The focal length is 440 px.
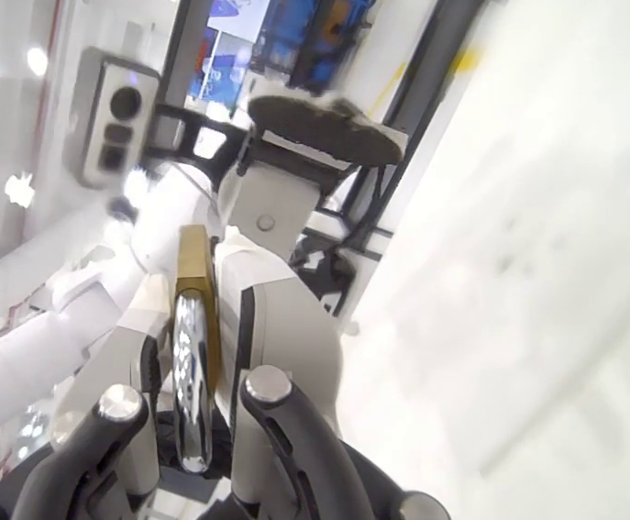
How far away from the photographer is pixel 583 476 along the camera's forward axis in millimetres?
241

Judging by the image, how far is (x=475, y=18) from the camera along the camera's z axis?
117.8cm

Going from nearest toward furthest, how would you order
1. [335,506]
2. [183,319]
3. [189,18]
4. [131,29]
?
[335,506], [183,319], [189,18], [131,29]

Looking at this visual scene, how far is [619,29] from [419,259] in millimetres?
244

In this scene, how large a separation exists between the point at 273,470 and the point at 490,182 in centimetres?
39.7

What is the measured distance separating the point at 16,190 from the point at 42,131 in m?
0.815

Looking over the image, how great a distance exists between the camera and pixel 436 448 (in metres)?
0.354

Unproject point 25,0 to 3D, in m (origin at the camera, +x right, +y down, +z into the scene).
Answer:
(-3.049, -2.834, 4.270)

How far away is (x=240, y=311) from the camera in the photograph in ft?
0.345

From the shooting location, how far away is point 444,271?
17.60 inches

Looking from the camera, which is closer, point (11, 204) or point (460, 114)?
point (460, 114)

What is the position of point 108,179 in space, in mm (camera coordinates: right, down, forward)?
(-109, -44, 223)

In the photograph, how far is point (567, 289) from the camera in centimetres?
30.2

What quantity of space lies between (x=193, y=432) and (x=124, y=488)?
2.2cm

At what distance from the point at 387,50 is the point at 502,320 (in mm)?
4035

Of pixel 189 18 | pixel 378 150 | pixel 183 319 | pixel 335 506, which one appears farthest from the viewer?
pixel 189 18

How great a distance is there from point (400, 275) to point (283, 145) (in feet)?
1.168

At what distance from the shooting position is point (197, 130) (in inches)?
10.62

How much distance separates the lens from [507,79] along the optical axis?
0.473 metres

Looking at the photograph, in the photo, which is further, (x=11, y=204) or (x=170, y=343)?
(x=11, y=204)

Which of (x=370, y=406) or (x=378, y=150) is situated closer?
(x=378, y=150)

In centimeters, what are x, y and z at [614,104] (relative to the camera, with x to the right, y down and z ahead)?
(18.9, -9.8, 32.5)

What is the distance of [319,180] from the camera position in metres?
0.215
